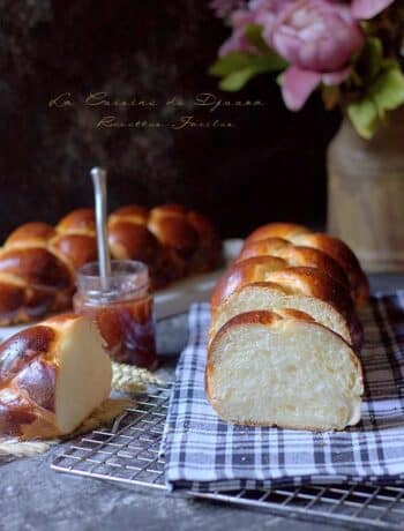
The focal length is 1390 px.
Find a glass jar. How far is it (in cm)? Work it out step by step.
Location: (120, 309)
Opposite edges: (96, 262), (147, 367)
Size in the image = √((147 − 96)² + (367 − 262)²) = 117 px
Physical size ≈ 9.5 cm
Depth = focal length × physical size / size in the image = 1390 × 9.5 / 117 = 112.9 cm
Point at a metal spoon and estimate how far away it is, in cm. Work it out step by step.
Location: (102, 224)
Opposite edges: (98, 167), (105, 289)
Size in the image = √((105 − 98)² + (289 − 167)²) = 122 px
Physical size ≈ 9.8 cm
Depth = focal length × physical size / size in the image = 1390 × 9.8 / 122 = 111.7 cm
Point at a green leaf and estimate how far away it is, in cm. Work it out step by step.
Location: (245, 67)
Opposite edges: (211, 74), (283, 59)
Size in the image = √((283 − 211)² + (74 − 59)²) = 74 px
Physical size ≈ 6.9 cm
Depth = focal length × physical size / size in the image = 1390 × 6.9 / 74 = 129.6 cm
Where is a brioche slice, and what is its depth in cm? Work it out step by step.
Location: (283, 373)
Opposite edges: (208, 357), (361, 391)
Size in the image = √((361 − 208)² + (391 − 357)²) = 157 px
Physical size ≈ 11.1 cm
Depth = focal length × physical size / size in the image = 1390 × 11.1 / 157 = 98.3 cm
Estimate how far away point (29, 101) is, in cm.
130.7
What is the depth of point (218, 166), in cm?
142.8
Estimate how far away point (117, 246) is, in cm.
124.5
